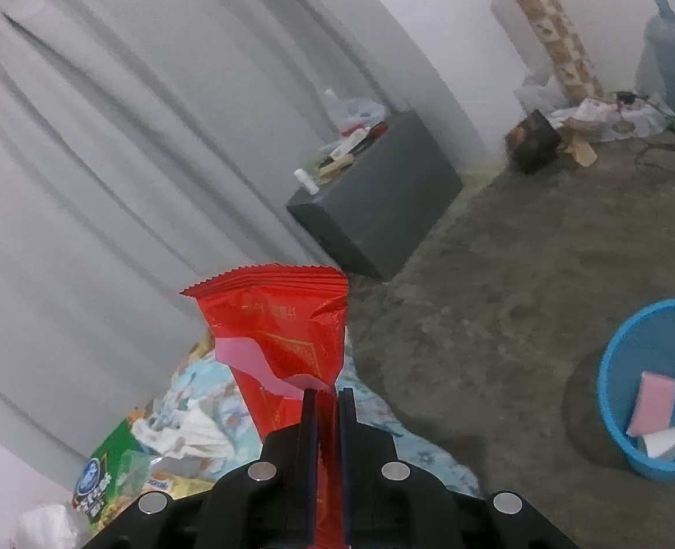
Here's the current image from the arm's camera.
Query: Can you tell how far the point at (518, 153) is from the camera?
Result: Close to 106.5 centimetres.
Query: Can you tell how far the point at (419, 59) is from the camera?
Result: Close to 107.2 centimetres.
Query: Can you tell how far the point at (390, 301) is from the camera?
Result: Close to 111.4 centimetres.
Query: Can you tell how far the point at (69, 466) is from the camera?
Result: Close to 92.0 centimetres.
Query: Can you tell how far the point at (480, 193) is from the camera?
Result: Close to 120.7 centimetres.
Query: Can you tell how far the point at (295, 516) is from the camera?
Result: Close to 6.0 centimetres.
